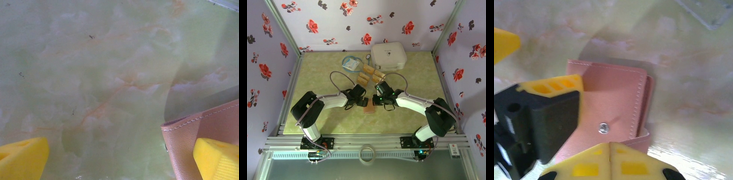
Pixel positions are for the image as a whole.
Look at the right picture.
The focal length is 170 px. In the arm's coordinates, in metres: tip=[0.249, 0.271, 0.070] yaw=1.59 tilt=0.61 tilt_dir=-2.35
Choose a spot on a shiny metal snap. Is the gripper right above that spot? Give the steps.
Shiny metal snap: at (604, 128)
Going straight down, the gripper lands at: (633, 130)
Error right in the image ≈ -0.024 m
Error up in the image ≈ -0.001 m
Image right, in the arm's axes = (cos(yaw), sin(yaw)) = (cos(1.59), sin(1.59)) = (-0.019, 1.000)
Image up, in the arm's axes = (-sin(yaw), cos(yaw)) = (-1.000, -0.019)
Move = error right · image right + error up · image up = -0.024 · (-0.019, 1.000) + (-0.001) · (-1.000, -0.019) = (0.001, -0.024) m
New position = tip + move = (0.249, 0.271) + (0.001, -0.024) = (0.250, 0.247) m
Distance to move = √(0.001² + (-0.024)²) = 0.024 m
Lined up (within 0.02 m)? 0.024 ≥ 0.02, so no
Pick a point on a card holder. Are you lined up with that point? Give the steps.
Card holder: at (616, 94)
Going straight down, the gripper lands at: (633, 130)
Error right in the image ≈ -0.013 m
Error up in the image ≈ 0.027 m
Image right, in the arm's axes = (cos(yaw), sin(yaw)) = (cos(1.59), sin(1.59)) = (-0.019, 1.000)
Image up, in the arm's axes = (-sin(yaw), cos(yaw)) = (-1.000, -0.019)
Move = error right · image right + error up · image up = -0.013 · (-0.019, 1.000) + 0.027 · (-1.000, -0.019) = (-0.027, -0.014) m
New position = tip + move = (0.249, 0.271) + (-0.027, -0.014) = (0.222, 0.257) m
Distance to move = √((-0.027)² + (-0.014)²) = 0.030 m
Lined up (within 0.02 m)? 0.030 ≥ 0.02, so no
